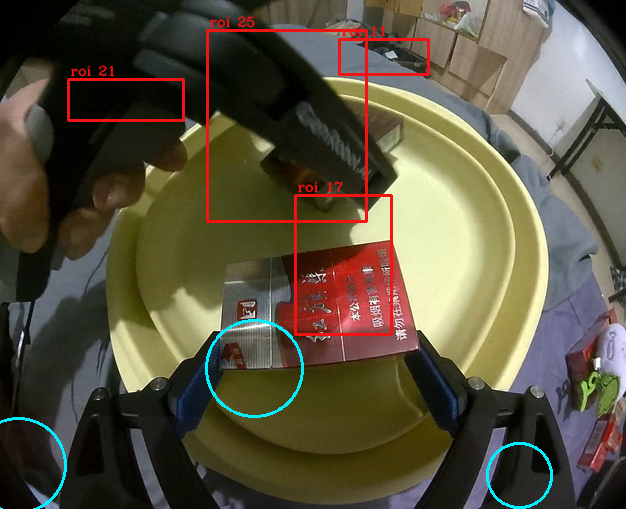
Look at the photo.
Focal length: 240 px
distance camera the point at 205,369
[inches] 3.4
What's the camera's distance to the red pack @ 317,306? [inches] 4.2
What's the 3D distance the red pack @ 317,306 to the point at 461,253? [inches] 4.0
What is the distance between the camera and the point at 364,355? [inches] 3.7
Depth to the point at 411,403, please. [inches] 4.3
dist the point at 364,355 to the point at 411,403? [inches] 2.0
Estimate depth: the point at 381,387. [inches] 4.5
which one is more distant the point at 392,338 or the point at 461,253 point at 461,253
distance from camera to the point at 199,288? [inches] 5.5
